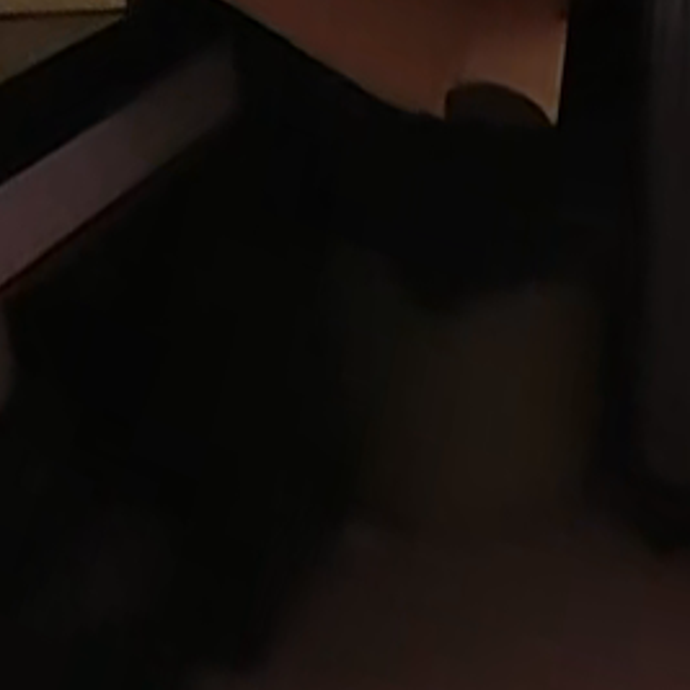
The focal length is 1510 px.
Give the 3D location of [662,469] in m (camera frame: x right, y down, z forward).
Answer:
(0.335, 0.129, 1.628)

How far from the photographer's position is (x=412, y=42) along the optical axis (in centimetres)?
131.8

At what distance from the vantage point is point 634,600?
1649 millimetres

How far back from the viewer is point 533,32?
1309 mm

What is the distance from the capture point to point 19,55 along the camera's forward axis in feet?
3.616

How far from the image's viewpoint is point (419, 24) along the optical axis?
4.337 feet

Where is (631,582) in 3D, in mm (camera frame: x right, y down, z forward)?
(303, 250, 1647)

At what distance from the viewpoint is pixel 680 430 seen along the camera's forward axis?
5.303ft

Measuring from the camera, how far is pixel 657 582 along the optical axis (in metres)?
1.653

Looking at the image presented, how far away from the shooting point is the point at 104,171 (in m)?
0.982

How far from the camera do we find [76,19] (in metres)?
1.077

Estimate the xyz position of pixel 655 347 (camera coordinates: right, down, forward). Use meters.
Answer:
(0.320, 0.001, 1.585)
